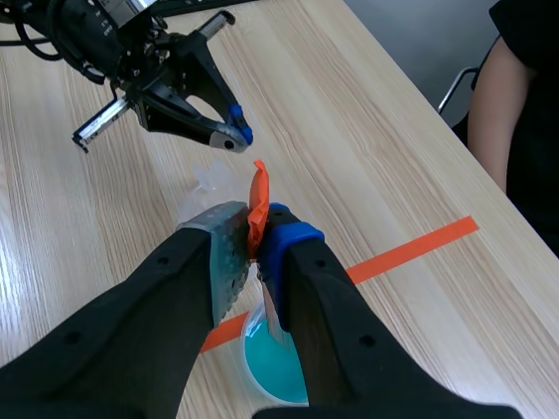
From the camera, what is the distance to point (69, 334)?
0.065 meters

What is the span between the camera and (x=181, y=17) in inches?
25.04

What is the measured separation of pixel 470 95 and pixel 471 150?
0.797ft

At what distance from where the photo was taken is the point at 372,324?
0.070 meters

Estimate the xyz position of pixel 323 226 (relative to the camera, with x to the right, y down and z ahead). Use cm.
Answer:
(5.3, 2.1, 46.6)

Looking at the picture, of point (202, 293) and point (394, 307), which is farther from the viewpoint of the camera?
point (394, 307)

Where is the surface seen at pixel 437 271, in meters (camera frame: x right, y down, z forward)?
(0.183, 0.072, 0.444)

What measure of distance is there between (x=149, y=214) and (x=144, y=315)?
0.409 metres

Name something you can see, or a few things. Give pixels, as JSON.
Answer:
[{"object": "blue beaker", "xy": [275, 369]}, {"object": "tag", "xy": [258, 203]}]

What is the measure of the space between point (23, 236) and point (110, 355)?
45.8 centimetres

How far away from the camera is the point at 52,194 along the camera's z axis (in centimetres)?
46.9

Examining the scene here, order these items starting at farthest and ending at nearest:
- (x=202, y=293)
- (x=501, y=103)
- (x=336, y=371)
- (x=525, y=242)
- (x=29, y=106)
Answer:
(x=501, y=103)
(x=29, y=106)
(x=525, y=242)
(x=202, y=293)
(x=336, y=371)

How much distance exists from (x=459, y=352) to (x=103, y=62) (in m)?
0.427

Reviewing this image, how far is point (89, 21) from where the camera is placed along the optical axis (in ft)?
0.912

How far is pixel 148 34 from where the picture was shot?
281 millimetres

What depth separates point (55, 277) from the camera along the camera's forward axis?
420mm

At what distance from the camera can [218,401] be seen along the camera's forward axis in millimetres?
369

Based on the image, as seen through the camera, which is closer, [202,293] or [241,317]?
[202,293]
